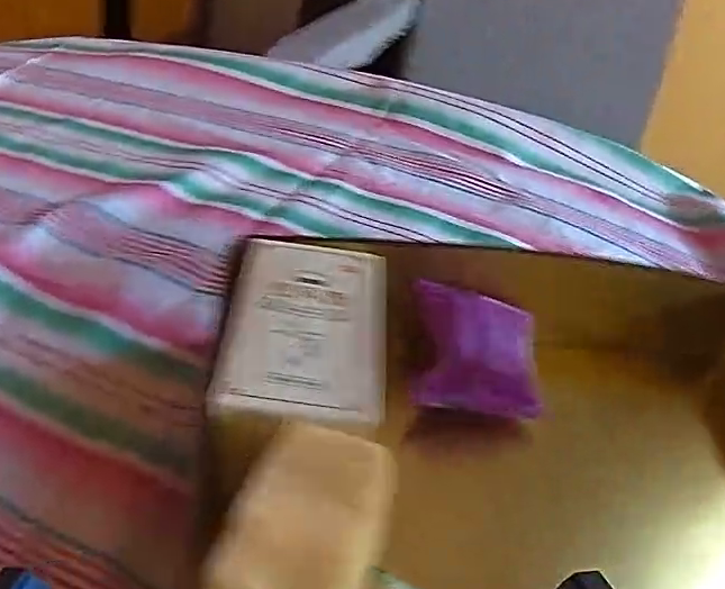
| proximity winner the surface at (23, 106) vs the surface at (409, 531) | surface at (409, 531) |
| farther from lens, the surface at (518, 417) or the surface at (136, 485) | surface at (518, 417) |
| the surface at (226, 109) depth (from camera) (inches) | 20.0 |
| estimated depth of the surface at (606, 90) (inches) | 37.1 |
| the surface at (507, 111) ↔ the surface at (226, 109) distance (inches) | 8.5 |
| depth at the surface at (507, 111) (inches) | 20.6 |
